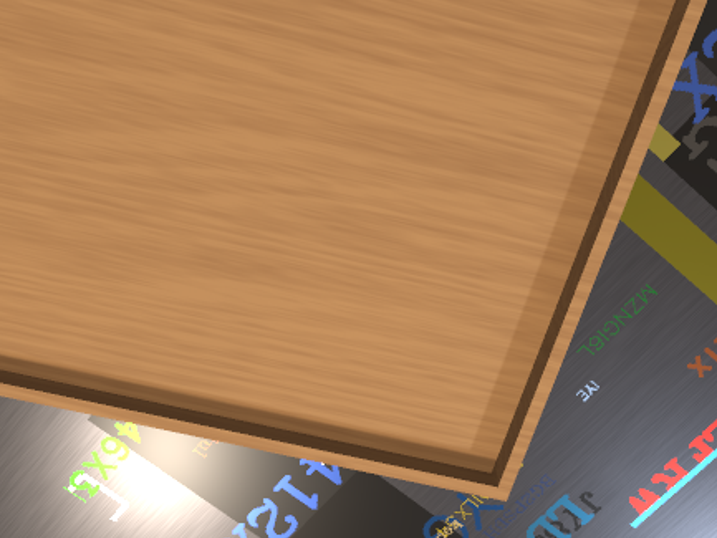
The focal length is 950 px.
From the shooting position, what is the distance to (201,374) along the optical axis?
328mm

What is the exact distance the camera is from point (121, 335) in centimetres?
31.9

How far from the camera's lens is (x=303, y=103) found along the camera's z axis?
0.984ft

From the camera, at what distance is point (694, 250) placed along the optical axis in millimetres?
337

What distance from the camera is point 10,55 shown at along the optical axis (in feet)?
0.929

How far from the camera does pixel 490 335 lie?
1.101 ft

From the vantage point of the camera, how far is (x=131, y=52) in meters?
0.288

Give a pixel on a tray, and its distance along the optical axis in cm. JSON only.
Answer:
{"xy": [219, 151], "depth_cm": 30.2}

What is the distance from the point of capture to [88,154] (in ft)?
0.973
